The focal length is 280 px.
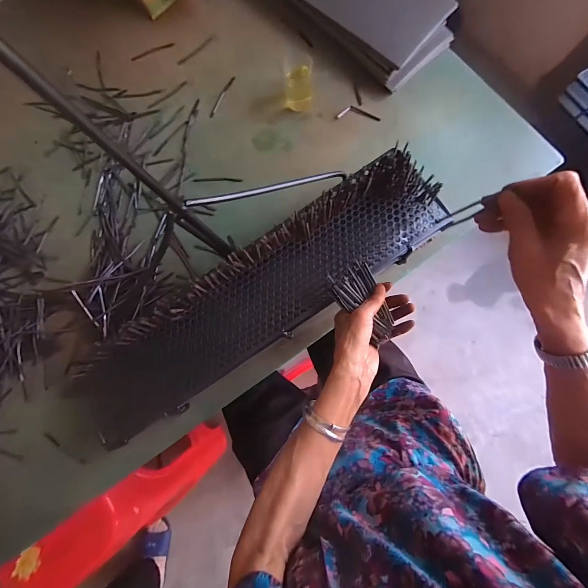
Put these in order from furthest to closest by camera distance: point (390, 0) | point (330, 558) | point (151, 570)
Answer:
point (151, 570) > point (390, 0) > point (330, 558)

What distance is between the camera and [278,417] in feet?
1.816

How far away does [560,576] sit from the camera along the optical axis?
196 millimetres

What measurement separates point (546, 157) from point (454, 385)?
0.750 metres

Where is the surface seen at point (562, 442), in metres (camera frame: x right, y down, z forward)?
(0.311, 0.172, 0.323)

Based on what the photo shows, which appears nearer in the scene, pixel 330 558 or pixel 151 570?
pixel 330 558

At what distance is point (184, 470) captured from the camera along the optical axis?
0.861 m

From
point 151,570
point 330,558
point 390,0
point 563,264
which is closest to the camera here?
point 563,264

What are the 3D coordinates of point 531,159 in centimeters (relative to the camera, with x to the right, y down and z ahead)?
(42.8, -24.2, 49.1)

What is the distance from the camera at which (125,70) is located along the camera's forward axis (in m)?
0.573

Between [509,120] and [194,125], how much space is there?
59.6cm

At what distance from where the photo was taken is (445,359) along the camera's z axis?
0.984 metres

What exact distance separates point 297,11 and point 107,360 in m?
0.753

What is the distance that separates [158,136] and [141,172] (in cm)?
43.1

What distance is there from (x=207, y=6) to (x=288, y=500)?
899 mm

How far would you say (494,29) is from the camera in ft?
5.253

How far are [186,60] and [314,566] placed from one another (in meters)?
0.849

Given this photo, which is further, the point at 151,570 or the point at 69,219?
the point at 151,570

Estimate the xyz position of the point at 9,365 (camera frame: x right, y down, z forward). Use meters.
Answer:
(-0.513, 0.129, 0.509)

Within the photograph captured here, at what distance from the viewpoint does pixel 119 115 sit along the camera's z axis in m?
0.565

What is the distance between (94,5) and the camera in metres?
0.724

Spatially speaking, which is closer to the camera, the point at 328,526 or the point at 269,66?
the point at 328,526

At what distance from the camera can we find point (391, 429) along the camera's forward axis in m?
0.413
